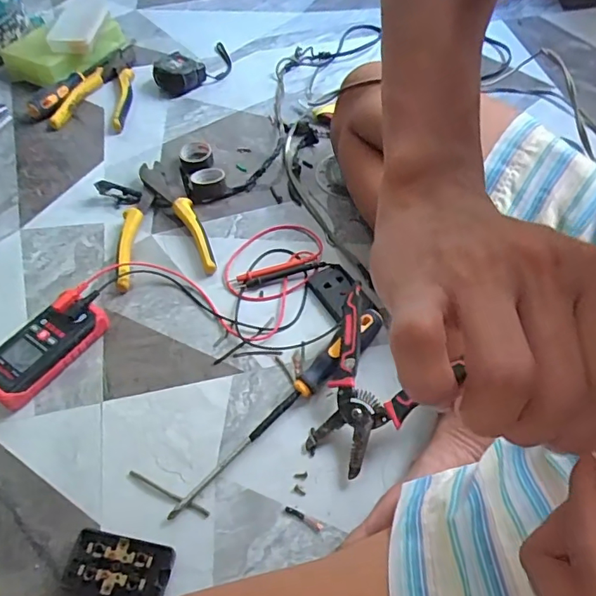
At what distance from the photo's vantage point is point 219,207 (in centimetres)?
62.2

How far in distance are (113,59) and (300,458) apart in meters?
0.68

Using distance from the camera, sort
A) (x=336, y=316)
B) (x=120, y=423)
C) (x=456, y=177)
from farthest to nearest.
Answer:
(x=336, y=316) → (x=120, y=423) → (x=456, y=177)

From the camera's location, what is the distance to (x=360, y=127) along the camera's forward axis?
543mm

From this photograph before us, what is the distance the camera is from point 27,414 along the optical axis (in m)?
0.46

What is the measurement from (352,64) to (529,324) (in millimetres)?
761

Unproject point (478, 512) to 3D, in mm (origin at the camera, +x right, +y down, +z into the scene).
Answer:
(104, 124, 285)

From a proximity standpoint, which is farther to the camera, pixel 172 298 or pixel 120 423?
pixel 172 298

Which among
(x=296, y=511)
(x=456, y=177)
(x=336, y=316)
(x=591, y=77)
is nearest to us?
(x=456, y=177)

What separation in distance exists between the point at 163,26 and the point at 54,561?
2.716ft

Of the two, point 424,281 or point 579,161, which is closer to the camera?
point 424,281

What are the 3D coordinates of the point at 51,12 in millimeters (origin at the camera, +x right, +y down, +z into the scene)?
(-434, -503, 872)

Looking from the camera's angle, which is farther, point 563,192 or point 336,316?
point 336,316

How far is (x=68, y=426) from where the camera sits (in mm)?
451

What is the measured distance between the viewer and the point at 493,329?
0.15 m

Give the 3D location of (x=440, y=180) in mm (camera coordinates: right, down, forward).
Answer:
(63, -52, 219)

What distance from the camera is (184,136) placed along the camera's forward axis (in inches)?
27.36

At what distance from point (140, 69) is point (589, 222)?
2.207ft

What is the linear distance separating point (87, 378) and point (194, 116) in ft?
1.39

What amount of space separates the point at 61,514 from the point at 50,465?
0.05 metres

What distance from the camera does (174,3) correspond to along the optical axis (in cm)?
91.1

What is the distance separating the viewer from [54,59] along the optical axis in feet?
2.35

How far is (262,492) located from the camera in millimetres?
416
